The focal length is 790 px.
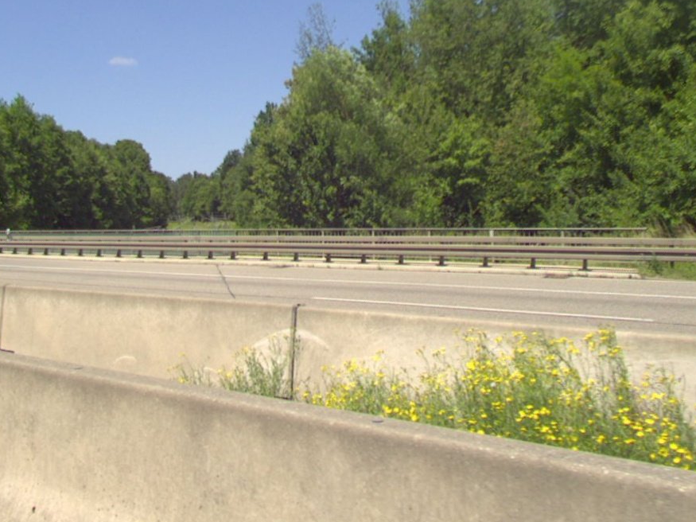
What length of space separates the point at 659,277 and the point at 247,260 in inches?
551

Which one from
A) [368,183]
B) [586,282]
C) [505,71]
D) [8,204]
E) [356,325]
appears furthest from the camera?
[8,204]

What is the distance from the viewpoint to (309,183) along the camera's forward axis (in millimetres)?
32177

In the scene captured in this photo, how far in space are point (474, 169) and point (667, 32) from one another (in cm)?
989

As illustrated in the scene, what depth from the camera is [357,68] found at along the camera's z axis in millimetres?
36015

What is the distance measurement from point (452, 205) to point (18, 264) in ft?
98.7

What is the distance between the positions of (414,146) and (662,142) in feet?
38.7

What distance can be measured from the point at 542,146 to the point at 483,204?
4338 millimetres

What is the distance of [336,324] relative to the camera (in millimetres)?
11164

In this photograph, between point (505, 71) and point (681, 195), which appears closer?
point (681, 195)

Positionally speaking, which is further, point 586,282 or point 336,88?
point 336,88

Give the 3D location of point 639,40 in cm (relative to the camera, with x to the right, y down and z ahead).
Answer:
(1163, -869, 3329)

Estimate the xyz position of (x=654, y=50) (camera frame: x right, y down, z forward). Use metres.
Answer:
(12.63, -8.58, 34.50)

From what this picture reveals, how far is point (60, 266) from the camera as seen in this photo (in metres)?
12.3

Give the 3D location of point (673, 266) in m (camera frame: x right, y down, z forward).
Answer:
(7.40, 0.10, 19.44)

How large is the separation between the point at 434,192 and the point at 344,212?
6.21 meters

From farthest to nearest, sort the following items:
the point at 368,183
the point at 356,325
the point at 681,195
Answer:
the point at 368,183
the point at 681,195
the point at 356,325

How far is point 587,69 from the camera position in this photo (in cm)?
3506

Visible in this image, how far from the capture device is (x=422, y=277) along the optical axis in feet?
68.6

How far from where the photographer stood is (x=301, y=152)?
33.2 metres

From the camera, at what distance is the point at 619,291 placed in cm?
1574

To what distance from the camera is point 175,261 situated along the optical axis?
29.9 m
